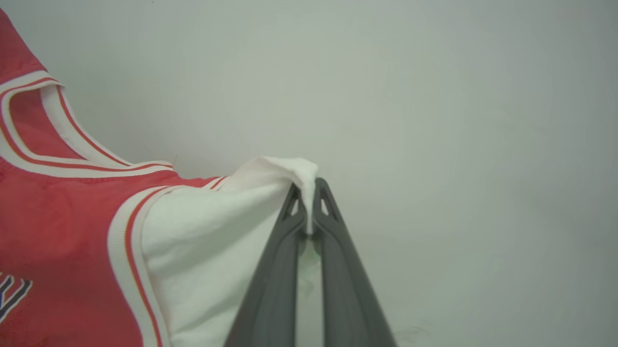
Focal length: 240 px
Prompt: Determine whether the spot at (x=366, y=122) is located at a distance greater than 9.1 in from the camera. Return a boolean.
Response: true

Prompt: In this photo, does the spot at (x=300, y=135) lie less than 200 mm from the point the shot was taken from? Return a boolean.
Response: false

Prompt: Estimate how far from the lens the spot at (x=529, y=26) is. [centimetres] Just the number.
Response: 29.5

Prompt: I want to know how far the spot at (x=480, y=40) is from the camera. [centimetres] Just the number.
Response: 31.6

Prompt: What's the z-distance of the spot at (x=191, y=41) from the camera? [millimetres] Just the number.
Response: 368

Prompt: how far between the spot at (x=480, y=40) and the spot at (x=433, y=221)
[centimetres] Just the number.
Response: 28.6

